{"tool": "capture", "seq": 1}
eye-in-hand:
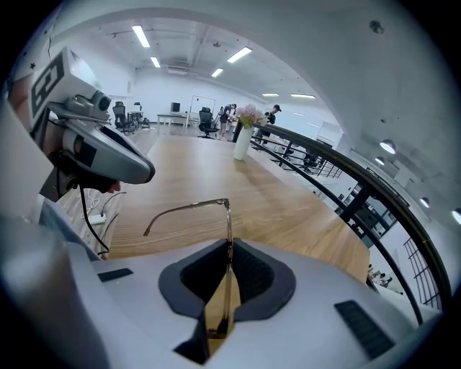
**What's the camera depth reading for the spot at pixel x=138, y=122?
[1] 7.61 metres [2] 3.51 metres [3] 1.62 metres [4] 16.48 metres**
2

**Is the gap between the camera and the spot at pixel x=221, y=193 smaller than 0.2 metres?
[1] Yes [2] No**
2

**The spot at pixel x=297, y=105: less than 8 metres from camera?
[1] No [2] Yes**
2

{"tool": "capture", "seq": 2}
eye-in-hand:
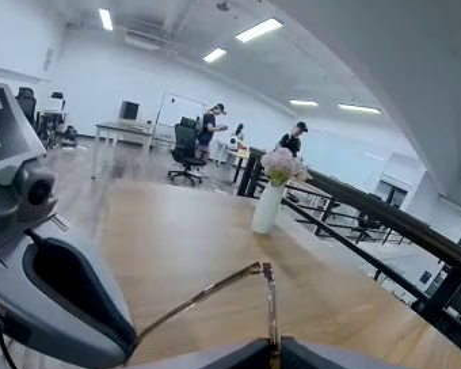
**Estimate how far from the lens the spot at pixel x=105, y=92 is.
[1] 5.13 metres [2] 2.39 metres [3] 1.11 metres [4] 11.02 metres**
1

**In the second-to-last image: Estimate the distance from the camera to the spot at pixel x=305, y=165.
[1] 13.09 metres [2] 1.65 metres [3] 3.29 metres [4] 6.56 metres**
3

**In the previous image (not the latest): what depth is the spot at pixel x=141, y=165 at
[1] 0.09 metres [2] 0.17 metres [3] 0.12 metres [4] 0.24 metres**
1

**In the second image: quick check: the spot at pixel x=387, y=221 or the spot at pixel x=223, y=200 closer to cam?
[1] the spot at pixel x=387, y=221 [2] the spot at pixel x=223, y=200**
1

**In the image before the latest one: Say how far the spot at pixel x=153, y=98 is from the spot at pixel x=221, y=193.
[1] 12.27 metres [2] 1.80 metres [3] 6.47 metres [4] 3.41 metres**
3

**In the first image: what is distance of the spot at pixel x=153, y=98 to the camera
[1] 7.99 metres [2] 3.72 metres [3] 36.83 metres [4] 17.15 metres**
2

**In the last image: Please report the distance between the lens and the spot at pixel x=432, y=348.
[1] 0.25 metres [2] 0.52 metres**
1

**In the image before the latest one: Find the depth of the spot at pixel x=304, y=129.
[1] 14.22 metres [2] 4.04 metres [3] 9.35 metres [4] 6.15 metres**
2

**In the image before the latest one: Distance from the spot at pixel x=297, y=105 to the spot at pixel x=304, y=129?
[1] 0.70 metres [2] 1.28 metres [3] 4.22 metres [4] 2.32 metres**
2

